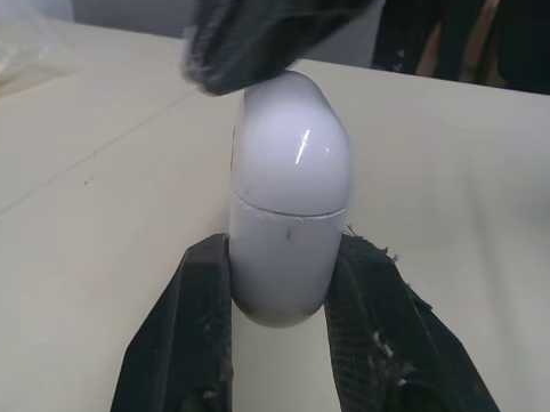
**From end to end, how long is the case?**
0.047 metres

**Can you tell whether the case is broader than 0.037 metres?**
no

